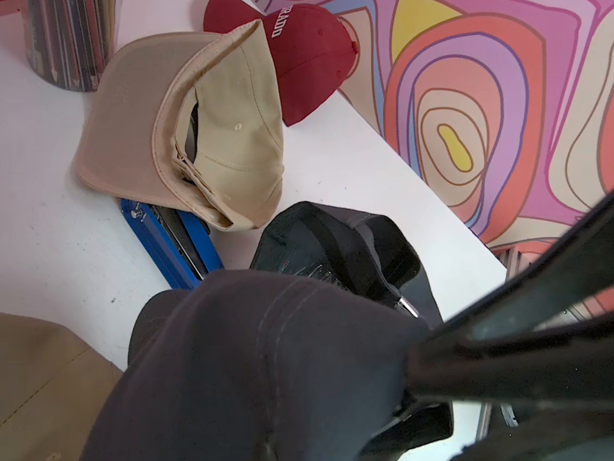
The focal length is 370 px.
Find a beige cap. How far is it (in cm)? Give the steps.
Position in the image: (173, 72)
Edge pixels: (85, 127), (282, 125)
Span in pixels = sqrt((282 - 85)**2 + (127 - 125)**2) = 197 px
Actual span ~ 21.4 cm
Distance from the camera = focal length * actual span / span in pixels = 370 * 21.4 / 197 = 40.2 cm
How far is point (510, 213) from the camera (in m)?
0.65
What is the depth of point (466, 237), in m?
0.62
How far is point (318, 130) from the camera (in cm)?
55.8
